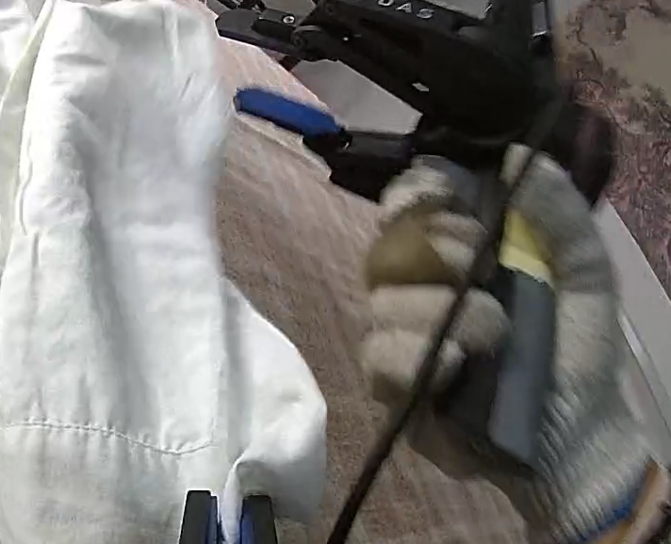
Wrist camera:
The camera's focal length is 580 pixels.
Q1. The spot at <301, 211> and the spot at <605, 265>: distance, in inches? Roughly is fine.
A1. 11 inches

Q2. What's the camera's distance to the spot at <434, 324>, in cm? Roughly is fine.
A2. 20 centimeters

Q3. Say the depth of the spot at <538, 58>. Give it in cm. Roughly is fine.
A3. 20 centimeters

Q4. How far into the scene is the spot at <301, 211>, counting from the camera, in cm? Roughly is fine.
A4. 43 centimeters

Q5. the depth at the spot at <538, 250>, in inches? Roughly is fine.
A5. 8 inches

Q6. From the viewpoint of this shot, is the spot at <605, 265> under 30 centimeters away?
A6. Yes

